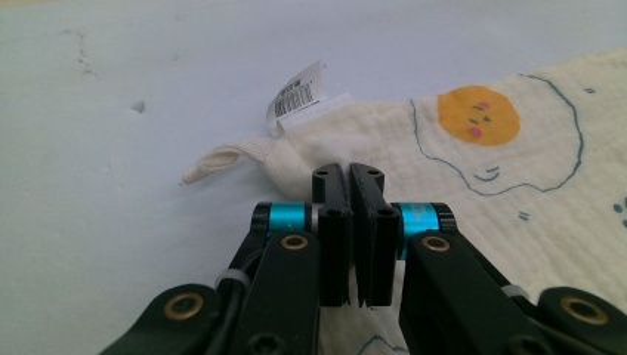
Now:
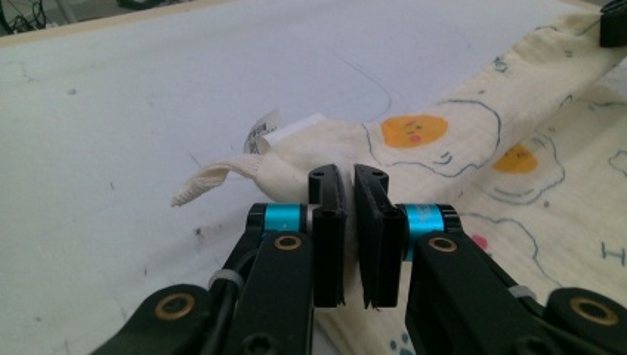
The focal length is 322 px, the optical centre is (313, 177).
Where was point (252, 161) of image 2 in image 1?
moved
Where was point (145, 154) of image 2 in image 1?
hidden
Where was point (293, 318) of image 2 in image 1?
on the gripper
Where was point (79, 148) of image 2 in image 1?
[131, 241]
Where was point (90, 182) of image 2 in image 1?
hidden
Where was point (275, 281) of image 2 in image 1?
on the gripper
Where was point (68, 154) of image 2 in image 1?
[113, 252]
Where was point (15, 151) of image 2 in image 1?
[36, 225]
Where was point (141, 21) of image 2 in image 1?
out of view
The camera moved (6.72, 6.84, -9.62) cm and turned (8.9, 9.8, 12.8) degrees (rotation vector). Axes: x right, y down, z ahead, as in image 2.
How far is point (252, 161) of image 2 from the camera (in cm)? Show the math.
Match in image 1: it moved, so can't triangulate
Depth ~ 10.7 cm
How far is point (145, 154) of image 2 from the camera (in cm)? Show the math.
Match in image 1: hidden, so can't triangulate
Depth ~ 18.6 cm
